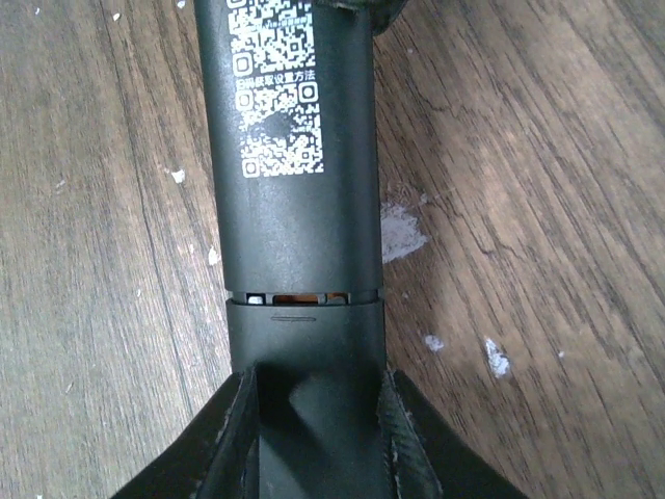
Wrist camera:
What is the depth value of the spot at [617, 95]? Judging by eye, the spot at [617, 95] is 10.9cm from the camera.
From the camera's point of view, which is nearer: the spot at [266, 61] or the spot at [25, 105]? Of the spot at [25, 105] and the spot at [266, 61], the one nearer the lens is the spot at [266, 61].
The spot at [405, 286] further away than the spot at [174, 452]? Yes
